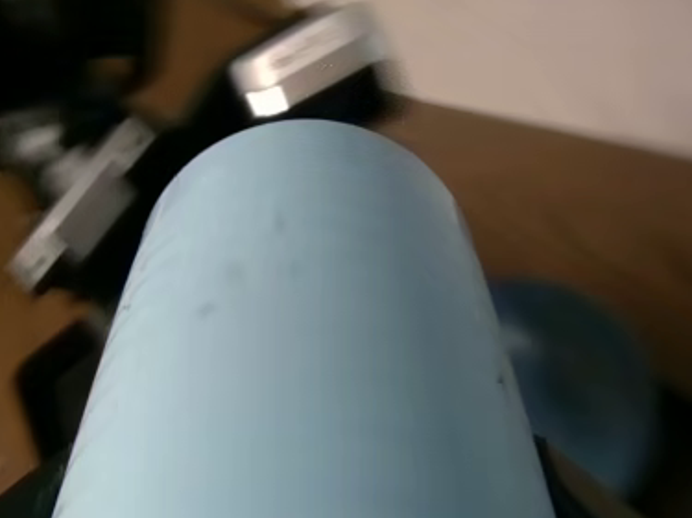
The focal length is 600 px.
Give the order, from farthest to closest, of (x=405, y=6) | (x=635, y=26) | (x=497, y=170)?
(x=405, y=6) → (x=497, y=170) → (x=635, y=26)

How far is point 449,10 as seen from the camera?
651 mm

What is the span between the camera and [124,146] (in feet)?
0.55

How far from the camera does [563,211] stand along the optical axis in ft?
1.69

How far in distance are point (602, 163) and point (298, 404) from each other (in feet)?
1.77

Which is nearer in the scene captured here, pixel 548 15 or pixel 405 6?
pixel 548 15

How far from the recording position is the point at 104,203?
0.538 ft

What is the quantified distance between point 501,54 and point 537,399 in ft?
1.26

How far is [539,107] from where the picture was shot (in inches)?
24.65

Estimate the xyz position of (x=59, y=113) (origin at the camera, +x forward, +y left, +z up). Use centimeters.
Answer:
(19.8, 9.9, 5.0)

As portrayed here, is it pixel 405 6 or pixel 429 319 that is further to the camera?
pixel 405 6

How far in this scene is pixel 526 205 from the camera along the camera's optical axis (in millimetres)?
541

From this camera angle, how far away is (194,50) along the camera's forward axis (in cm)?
85.2

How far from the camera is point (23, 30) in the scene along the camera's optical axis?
0.19 m

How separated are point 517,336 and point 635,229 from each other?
0.14 metres

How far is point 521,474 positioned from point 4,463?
628 mm

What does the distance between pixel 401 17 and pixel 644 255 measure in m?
0.43

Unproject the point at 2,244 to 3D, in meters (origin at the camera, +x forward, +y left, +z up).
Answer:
(0.843, 0.510, 0.022)

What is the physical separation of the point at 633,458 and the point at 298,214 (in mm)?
293

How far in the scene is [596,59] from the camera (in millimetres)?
531

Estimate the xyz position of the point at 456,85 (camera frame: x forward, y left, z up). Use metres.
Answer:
(0.720, -0.127, 0.203)

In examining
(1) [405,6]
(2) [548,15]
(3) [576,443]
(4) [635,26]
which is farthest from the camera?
(1) [405,6]

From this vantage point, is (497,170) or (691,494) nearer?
(691,494)
